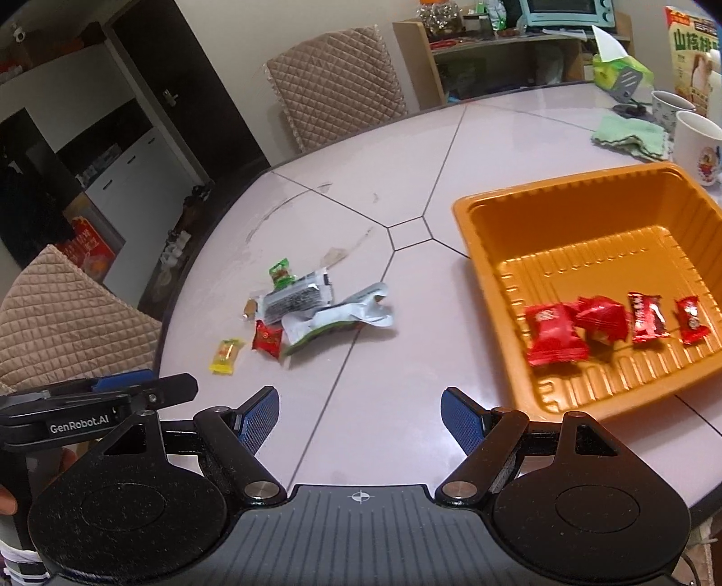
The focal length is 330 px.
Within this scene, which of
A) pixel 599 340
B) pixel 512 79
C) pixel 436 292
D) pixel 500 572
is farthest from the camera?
pixel 512 79

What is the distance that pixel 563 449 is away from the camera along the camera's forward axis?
65mm

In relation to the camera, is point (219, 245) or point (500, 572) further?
point (219, 245)

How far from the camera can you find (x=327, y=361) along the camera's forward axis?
0.313m

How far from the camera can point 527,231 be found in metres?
0.284

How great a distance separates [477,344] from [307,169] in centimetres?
47.9

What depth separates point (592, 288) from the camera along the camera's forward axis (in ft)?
0.829

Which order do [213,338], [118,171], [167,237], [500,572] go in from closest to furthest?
[500,572] < [213,338] < [118,171] < [167,237]

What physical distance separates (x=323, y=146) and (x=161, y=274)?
197.4cm

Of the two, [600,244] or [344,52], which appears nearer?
[600,244]

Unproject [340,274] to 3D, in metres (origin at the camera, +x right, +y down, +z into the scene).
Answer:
(-0.022, -0.041, 0.377)

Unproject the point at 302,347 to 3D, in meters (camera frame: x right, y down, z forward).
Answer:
(-0.056, 0.035, 0.322)

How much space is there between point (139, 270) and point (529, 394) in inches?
96.94

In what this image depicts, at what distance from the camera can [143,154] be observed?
213.8cm

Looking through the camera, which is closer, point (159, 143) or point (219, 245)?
point (219, 245)

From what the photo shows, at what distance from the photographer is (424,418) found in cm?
24.8

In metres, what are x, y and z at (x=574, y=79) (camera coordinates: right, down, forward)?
(0.812, -0.883, 0.855)

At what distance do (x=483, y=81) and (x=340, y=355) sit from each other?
1455 mm

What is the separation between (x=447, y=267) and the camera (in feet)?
1.082

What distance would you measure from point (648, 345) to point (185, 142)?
3496 mm

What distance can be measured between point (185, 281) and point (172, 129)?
292.6cm

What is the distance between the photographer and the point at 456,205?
278 mm

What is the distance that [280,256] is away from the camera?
1.452ft
